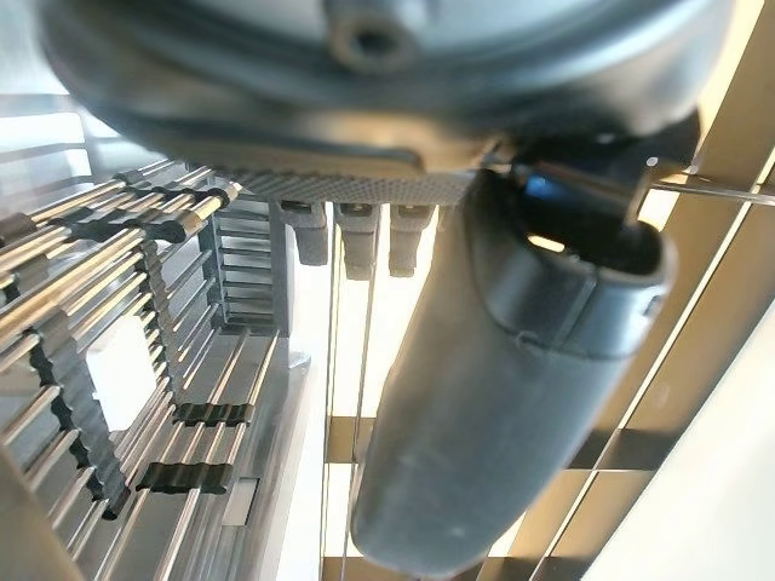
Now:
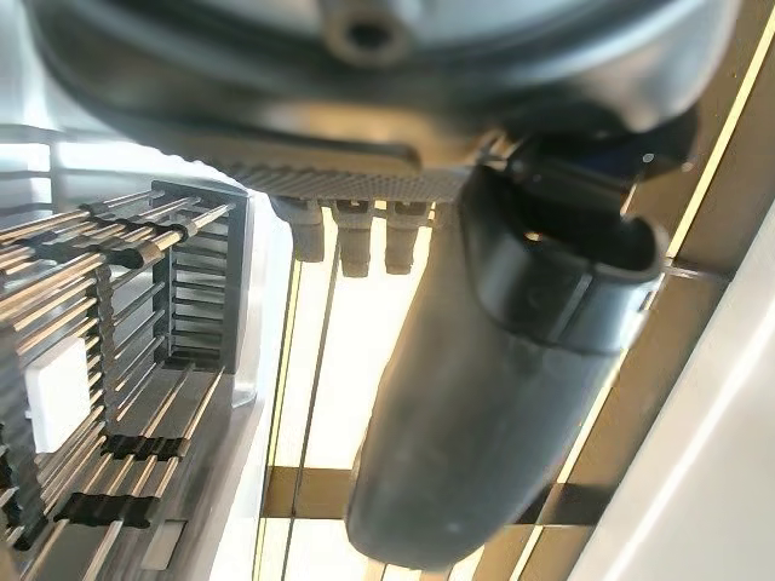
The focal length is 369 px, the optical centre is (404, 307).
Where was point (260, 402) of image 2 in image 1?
[315, 362]
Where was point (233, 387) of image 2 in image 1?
[289, 350]
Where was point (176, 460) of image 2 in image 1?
[243, 426]
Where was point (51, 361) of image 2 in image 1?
[109, 342]
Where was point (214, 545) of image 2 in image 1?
[287, 500]
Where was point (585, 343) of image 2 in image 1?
on the gripper
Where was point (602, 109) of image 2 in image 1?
on the gripper
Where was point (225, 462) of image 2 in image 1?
[289, 422]
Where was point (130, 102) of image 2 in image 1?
on the gripper
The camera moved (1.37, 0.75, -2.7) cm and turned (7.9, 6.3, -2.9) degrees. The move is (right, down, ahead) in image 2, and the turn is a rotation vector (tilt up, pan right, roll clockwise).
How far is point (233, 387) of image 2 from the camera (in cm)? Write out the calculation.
Same point in image 1: (289, 350)
Lens distortion: small
With the camera's turn undone = (289, 350) rotated by (-7.9, -6.3, 2.9) degrees = (235, 398)
Shift in y = 398 − 387 = 11 px
Pixels from centre = 398 − 307 = 91 px
Depth = (focal length × move down − pixels from centre × move ahead) / shift = (369 × 0.75 − 91 × (-2.7)) / 11 = (276.75 − (-245.7)) / 11 = 522.45 / 11 = 47.5 cm
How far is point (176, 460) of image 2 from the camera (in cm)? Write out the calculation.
Same point in image 1: (243, 426)
Lens distortion: small
With the camera's turn undone = (243, 426) rotated by (-7.9, -6.3, 2.9) degrees = (173, 484)
Shift in y = 484 − 460 = 24 px
Pixels from centre = 484 − 307 = 177 px
Depth = (focal length × move down − pixels from centre × move ahead) / shift = (369 × 0.75 − 177 × (-2.7)) / 24 = (276.75 − (-477.9)) / 24 = 754.65 / 24 = 31.4 cm
